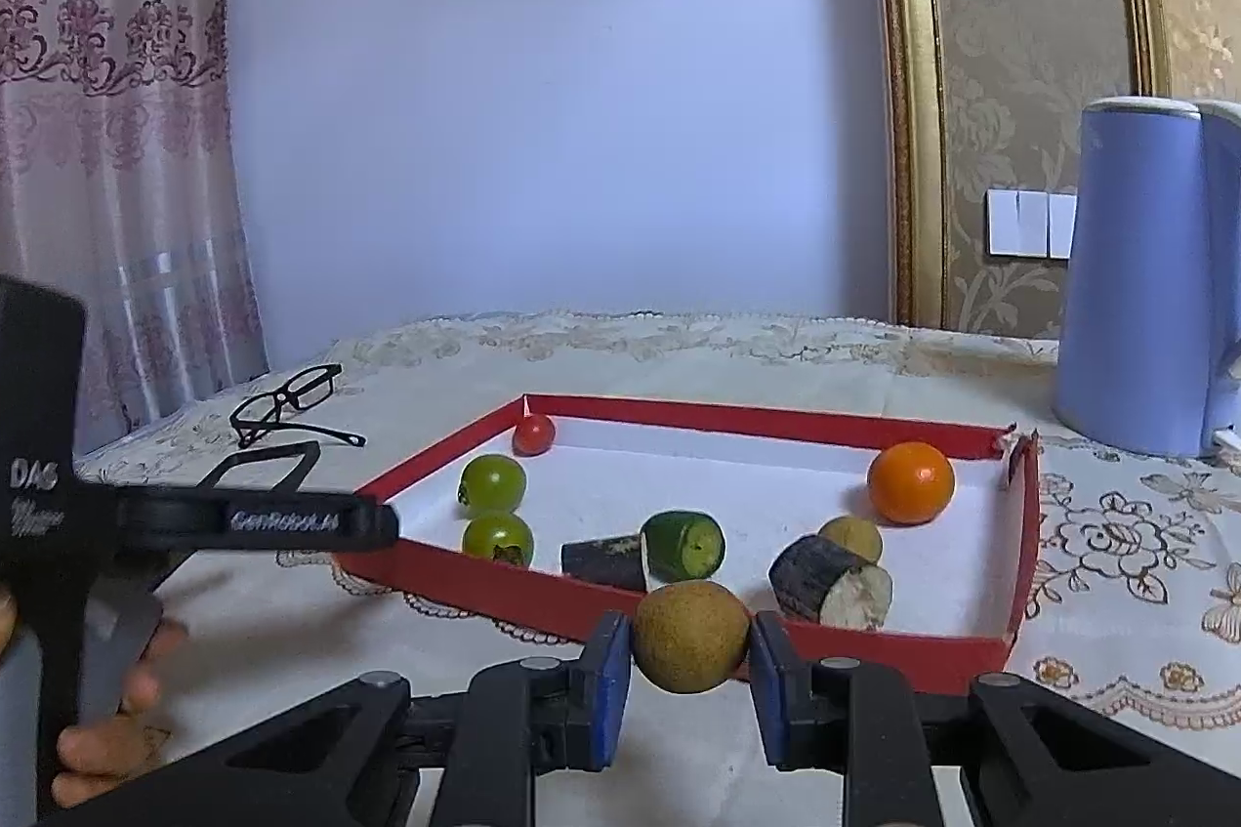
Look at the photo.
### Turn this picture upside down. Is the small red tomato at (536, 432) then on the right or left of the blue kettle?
right

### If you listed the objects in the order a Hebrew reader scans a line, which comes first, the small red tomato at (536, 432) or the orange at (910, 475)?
the orange

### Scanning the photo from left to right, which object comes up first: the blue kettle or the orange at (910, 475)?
the orange

